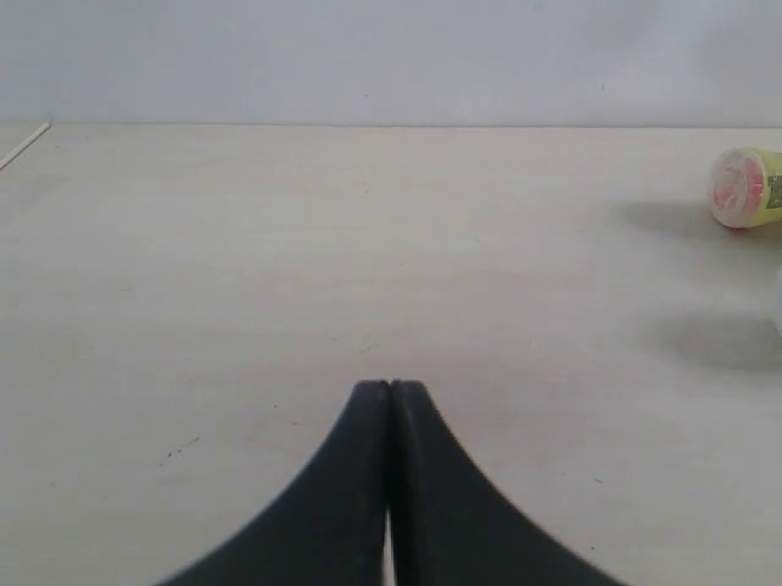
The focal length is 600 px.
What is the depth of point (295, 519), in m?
0.071
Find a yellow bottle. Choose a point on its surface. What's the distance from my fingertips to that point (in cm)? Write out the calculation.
Where the fingertips would meet: at (397, 426), depth ~ 12.0 cm
Yellow bottle: at (745, 189), depth ~ 44.9 cm
Forward = object depth - fingertip depth = 44.9 - 12.0 = 32.9 cm
Right of the fingertips ~ 26.2 cm
Down from the fingertips ~ -8.8 cm
Distance = sqrt(forward**2 + right**2 + down**2) = sqrt(32.9**2 + 26.2**2 + (-8.8)**2) = 43.0 cm
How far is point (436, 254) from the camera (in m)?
0.465
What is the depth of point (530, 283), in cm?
43.4
